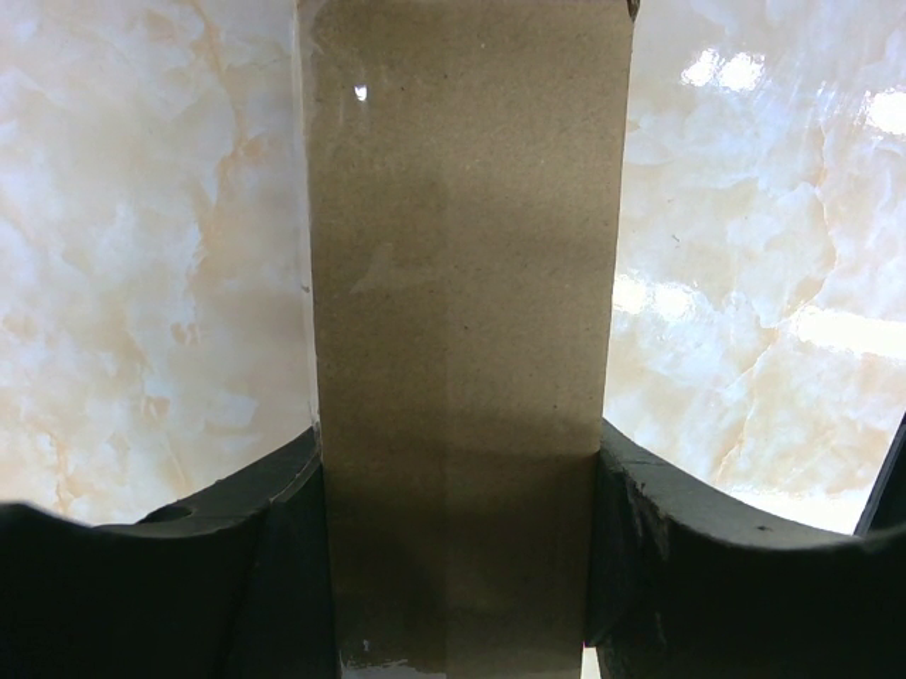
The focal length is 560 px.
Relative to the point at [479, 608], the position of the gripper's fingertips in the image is higher.
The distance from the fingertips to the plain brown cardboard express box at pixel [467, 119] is 8.3 centimeters.
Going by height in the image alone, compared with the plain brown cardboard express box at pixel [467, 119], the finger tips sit lower.
